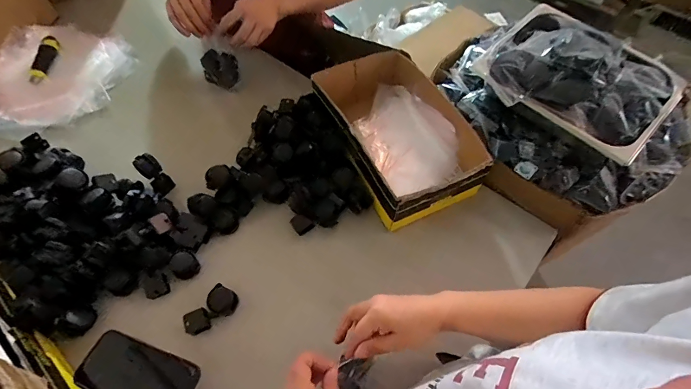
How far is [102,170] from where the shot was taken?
777 millimetres

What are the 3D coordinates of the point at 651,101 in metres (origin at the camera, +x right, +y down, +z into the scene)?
(0.541, -0.163, 0.639)

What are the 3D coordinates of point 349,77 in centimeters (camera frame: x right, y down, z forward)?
(1.0, -26.1, 83.6)

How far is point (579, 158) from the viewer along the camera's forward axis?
2.203ft

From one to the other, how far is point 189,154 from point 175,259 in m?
0.283

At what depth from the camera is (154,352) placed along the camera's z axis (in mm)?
543

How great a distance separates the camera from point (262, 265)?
0.657 metres

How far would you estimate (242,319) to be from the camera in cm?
59.7

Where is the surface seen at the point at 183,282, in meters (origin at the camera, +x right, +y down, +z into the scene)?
(-0.278, 0.152, 0.634)

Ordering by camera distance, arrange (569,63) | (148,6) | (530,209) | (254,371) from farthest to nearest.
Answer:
(148,6) > (530,209) > (569,63) > (254,371)

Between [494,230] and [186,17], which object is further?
[186,17]

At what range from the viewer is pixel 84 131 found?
820 mm

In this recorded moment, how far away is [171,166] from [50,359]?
1.315 ft

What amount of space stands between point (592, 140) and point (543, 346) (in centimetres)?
45.6

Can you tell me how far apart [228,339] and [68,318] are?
239mm

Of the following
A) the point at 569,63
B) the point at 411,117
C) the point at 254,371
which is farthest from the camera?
the point at 411,117

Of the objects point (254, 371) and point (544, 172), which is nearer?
point (254, 371)

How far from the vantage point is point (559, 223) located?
701 millimetres

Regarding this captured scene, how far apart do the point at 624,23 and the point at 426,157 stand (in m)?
2.261

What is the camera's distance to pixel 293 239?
0.690m

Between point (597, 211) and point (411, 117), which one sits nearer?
point (597, 211)

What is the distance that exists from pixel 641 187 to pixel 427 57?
0.738 m

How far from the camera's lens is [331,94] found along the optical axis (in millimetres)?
847
